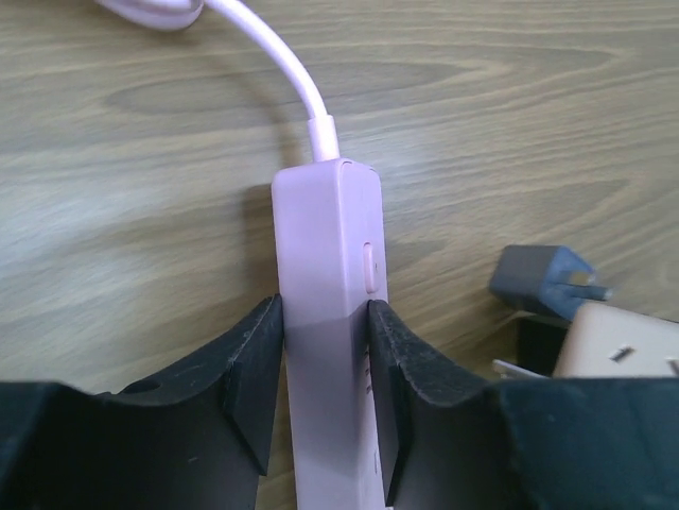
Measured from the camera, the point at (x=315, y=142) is 14.8 cm away.
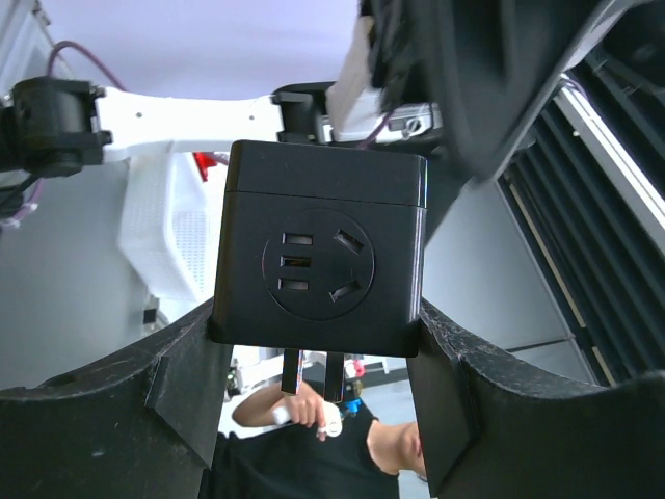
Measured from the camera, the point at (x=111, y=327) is 67.4 cm away.
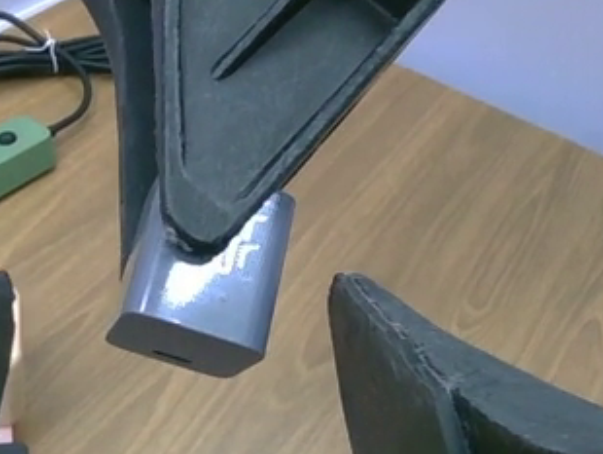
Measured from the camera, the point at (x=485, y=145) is 70.4 cm away.
